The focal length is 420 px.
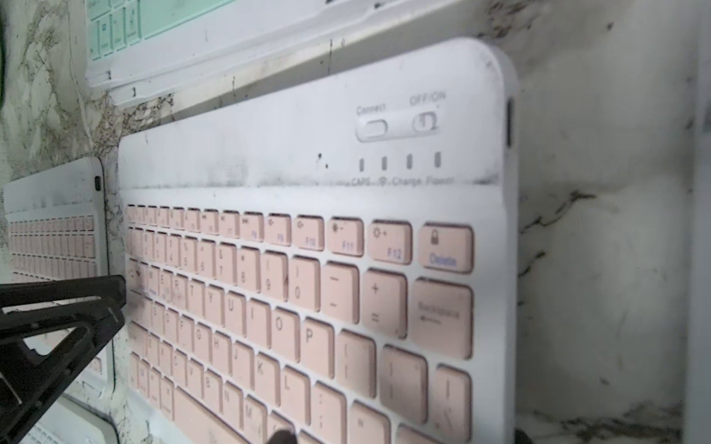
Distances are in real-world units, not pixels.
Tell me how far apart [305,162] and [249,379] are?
0.267 feet

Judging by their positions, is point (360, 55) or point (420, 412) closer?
point (420, 412)

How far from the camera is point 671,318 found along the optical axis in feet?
0.265

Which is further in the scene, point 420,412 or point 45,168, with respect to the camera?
point 45,168

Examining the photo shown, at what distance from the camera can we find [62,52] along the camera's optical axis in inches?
13.69

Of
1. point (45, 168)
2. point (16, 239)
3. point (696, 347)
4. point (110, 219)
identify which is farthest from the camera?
point (16, 239)

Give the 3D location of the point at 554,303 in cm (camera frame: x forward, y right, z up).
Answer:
(9.8, 4.8, -1.8)

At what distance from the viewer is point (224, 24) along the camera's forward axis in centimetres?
16.9

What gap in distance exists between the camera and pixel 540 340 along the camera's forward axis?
0.329ft

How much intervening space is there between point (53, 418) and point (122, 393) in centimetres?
14.3

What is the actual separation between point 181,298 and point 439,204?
151 mm

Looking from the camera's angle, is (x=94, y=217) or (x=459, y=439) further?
(x=94, y=217)

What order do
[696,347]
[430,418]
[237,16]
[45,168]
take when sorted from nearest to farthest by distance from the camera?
[696,347] < [430,418] < [237,16] < [45,168]

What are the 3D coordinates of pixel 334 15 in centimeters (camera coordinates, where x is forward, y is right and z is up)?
(13.1, -0.6, 5.9)

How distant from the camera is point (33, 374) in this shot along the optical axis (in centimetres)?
21.5

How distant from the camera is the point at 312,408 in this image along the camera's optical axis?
5.27 inches

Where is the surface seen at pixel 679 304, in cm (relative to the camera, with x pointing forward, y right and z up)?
(8.0, 6.6, -1.6)

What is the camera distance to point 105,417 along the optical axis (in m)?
0.320

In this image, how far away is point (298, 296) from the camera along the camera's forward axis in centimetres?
13.6

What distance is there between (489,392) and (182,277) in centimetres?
15.6

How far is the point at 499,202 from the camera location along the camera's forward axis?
3.35 inches

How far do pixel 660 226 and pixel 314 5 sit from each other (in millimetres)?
111

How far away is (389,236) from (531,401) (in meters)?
0.053
